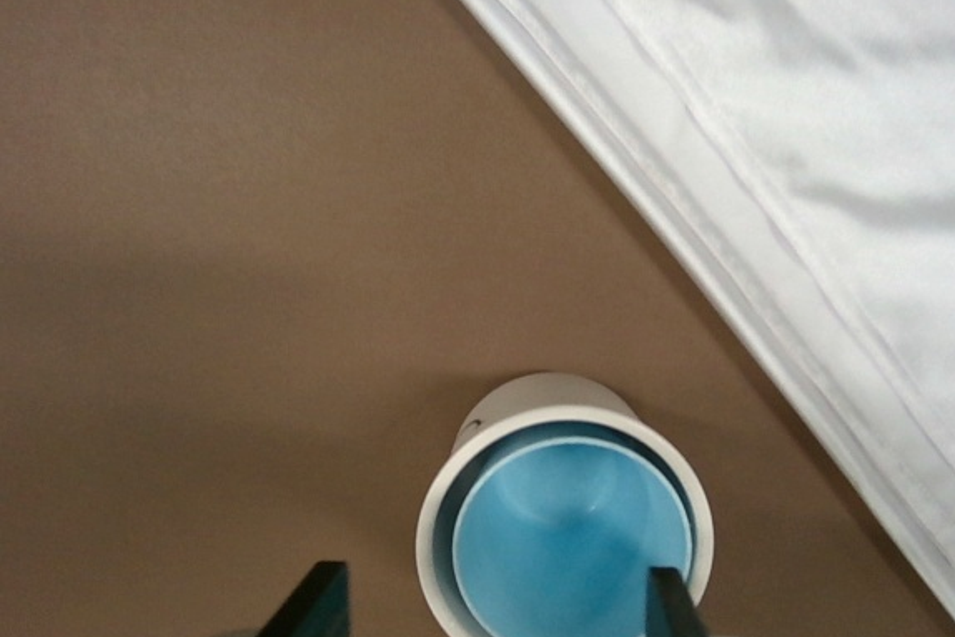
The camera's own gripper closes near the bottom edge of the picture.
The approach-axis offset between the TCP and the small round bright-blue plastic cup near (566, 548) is 9.9 cm.
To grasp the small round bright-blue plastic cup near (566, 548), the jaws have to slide right.
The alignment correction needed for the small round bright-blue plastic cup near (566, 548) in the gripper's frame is 2.2 cm to the right and 2.2 cm down.
